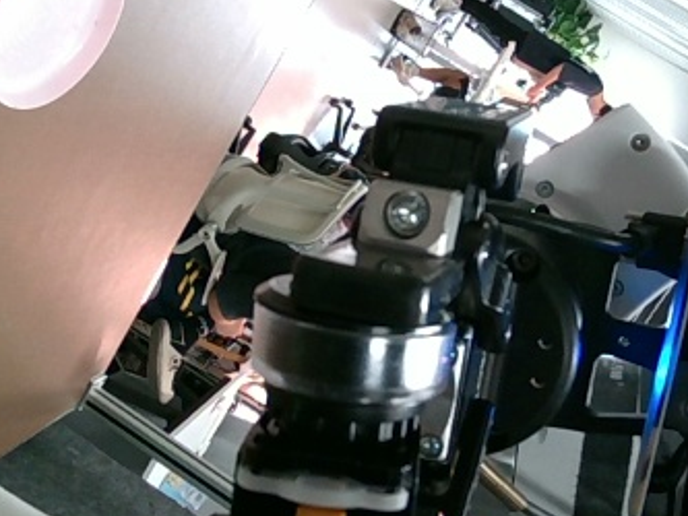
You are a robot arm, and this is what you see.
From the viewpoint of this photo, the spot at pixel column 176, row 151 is 1273 millimetres away.
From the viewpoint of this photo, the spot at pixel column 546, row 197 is 260 millimetres away.
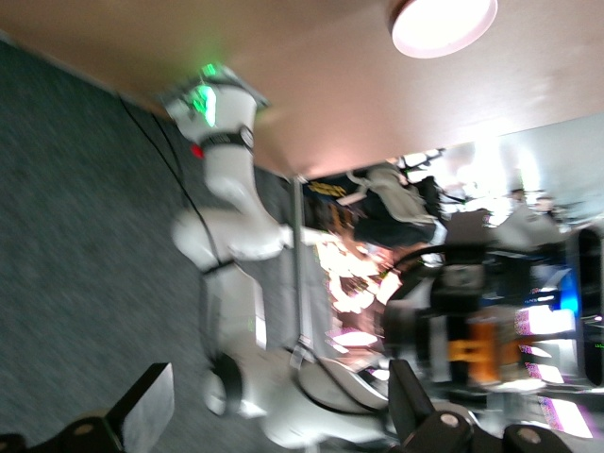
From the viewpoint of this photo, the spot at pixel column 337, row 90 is 919 millimetres away.
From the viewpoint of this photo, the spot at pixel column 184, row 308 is 1021 millimetres away.
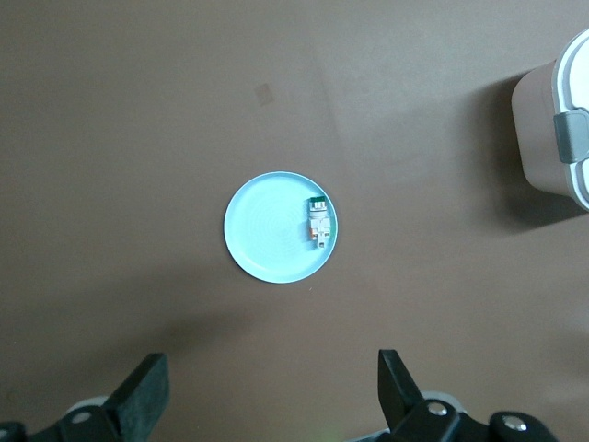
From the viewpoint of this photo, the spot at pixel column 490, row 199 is 602 millimetres away.
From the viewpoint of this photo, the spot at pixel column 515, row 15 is 556 millimetres away.
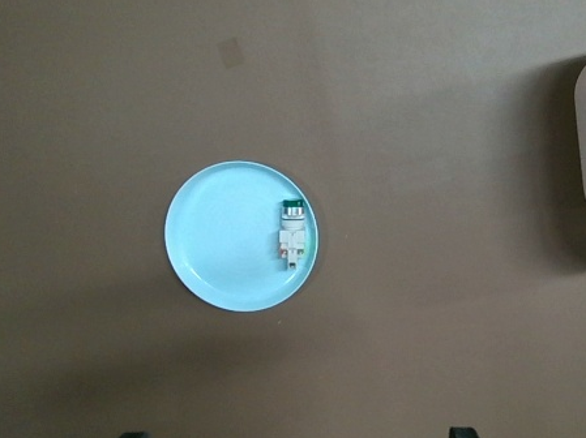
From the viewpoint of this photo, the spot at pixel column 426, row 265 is 616 millimetres away.
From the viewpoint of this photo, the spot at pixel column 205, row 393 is 667 millimetres away.
